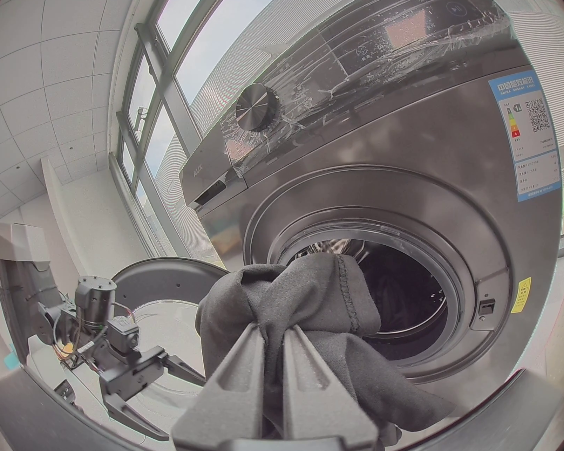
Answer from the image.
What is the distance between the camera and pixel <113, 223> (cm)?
Approximately 264.6 centimetres.
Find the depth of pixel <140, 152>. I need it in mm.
Around 2022 millimetres.
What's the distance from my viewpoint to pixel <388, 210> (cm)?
Its depth is about 18.4 centimetres.
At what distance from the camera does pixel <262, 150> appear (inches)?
It's roughly 8.7 inches from the lens.
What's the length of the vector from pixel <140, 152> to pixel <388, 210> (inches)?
~117.2 inches
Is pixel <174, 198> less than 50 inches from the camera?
no
